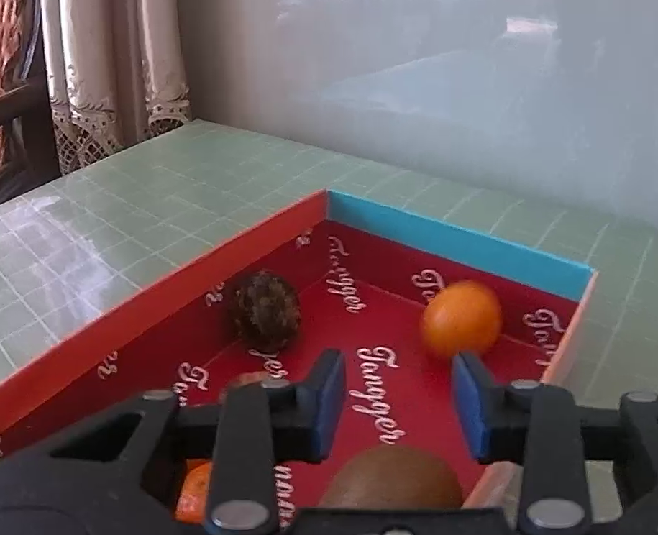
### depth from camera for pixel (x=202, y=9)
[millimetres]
611 millimetres

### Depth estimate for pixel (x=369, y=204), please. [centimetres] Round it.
29 centimetres

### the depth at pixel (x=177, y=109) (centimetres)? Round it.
65 centimetres

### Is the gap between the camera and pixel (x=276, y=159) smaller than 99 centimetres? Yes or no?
yes

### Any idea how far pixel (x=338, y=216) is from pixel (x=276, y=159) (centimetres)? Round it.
21 centimetres

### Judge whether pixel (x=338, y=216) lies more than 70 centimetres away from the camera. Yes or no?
no

